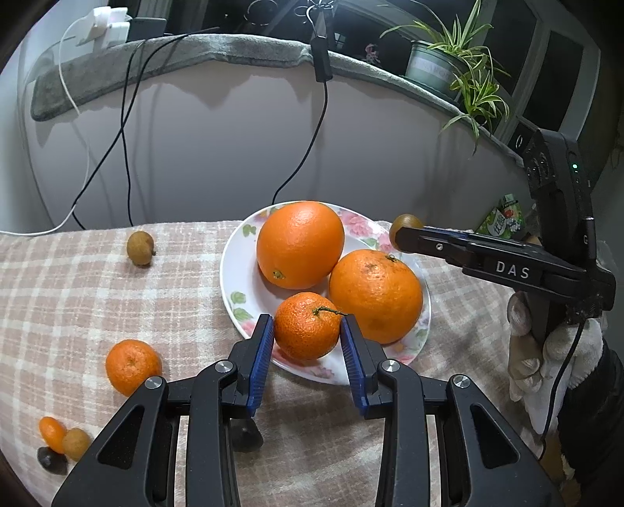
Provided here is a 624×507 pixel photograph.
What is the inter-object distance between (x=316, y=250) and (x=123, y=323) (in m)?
0.162

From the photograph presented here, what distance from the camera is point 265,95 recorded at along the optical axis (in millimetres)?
270

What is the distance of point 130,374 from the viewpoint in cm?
9.9

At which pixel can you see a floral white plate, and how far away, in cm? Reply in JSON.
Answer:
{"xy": [234, 273], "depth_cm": 16.9}

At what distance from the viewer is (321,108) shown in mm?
307

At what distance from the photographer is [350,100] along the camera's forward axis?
303mm

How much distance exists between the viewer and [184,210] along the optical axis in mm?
373

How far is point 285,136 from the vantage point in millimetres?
330

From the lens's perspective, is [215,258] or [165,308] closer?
[165,308]

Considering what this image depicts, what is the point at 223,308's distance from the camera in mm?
178

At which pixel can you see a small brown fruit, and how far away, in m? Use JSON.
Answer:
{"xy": [140, 248], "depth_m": 0.169}

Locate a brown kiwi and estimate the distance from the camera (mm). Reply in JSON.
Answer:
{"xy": [407, 222], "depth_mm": 181}

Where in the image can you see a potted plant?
(460, 66)

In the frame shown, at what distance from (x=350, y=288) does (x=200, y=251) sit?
0.467ft

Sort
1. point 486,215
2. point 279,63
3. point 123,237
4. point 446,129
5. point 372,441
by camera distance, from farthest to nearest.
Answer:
1. point 486,215
2. point 446,129
3. point 279,63
4. point 123,237
5. point 372,441

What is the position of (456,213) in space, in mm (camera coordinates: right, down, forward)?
(433, -134, 594)

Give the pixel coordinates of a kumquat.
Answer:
(53,433)

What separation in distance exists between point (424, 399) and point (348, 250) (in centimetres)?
18.4

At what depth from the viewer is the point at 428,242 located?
0.504ft

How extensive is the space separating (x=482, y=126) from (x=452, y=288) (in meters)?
0.423

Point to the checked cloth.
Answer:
(78, 296)

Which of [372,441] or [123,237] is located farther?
[123,237]

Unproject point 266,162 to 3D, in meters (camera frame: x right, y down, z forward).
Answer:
(-0.066, -0.154, 0.356)
